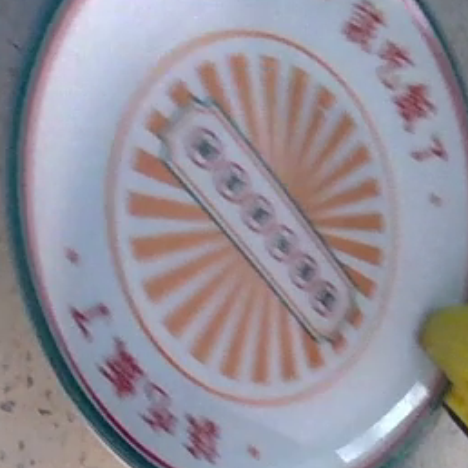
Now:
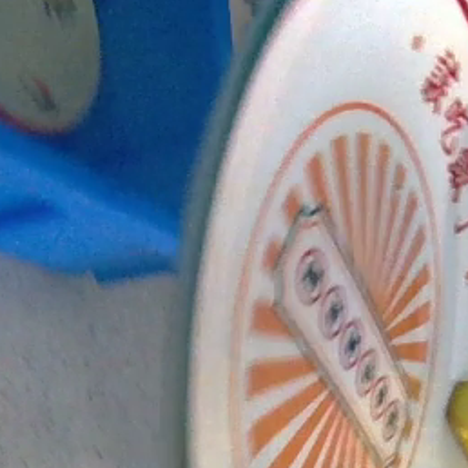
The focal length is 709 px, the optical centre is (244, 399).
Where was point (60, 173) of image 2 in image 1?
out of view
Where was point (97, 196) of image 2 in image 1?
out of view
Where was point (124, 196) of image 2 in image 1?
out of view
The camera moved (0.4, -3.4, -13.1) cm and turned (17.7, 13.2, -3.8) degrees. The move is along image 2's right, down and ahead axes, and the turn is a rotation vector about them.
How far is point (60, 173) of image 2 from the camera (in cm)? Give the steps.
Same point in image 1: out of view, so can't triangulate
Depth ≈ 23.0 cm
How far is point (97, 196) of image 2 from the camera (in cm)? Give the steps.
Same point in image 1: out of view, so can't triangulate
Depth ≈ 24.7 cm
